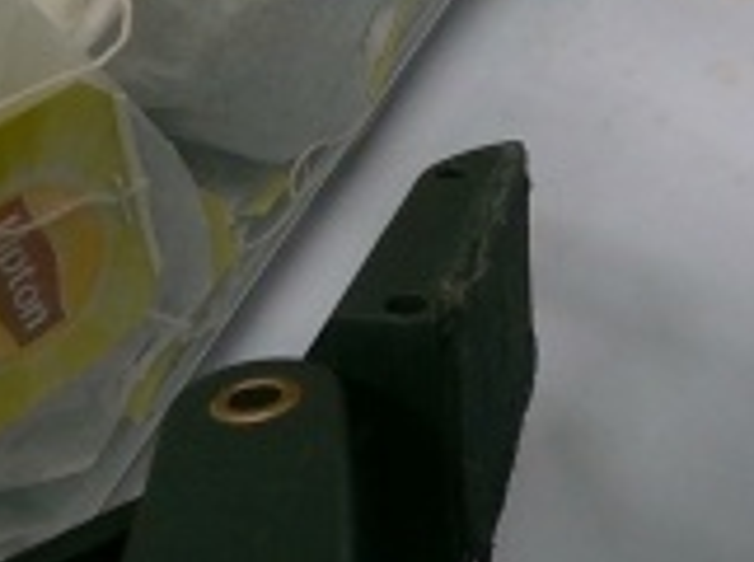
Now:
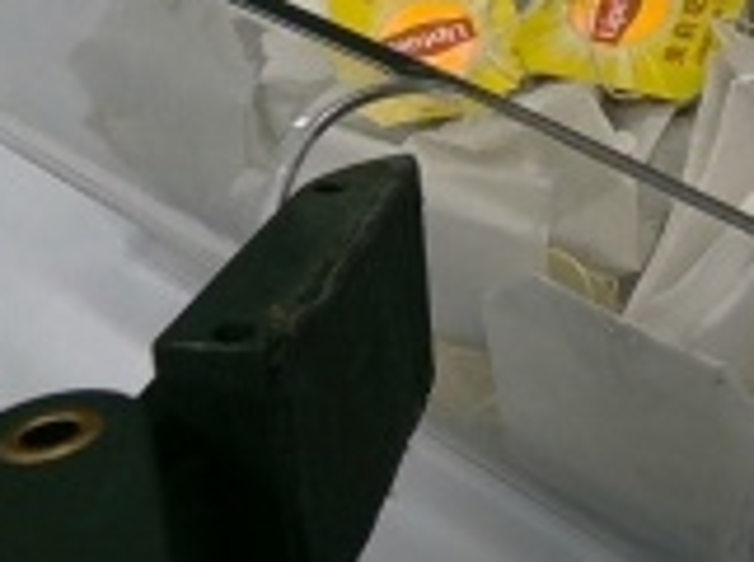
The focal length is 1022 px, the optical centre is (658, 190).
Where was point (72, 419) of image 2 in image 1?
on the gripper
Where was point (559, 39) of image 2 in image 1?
out of view
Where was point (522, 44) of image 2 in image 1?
out of view
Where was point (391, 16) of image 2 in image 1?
out of view
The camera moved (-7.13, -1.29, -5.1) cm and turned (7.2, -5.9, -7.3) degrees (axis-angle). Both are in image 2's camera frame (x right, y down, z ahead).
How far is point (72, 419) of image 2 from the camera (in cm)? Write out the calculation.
In image 1: it moves with the camera, so can't triangulate
Depth ≈ 6.5 cm
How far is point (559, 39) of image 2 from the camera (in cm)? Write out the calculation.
In image 1: out of view, so can't triangulate
Depth ≈ 15.5 cm
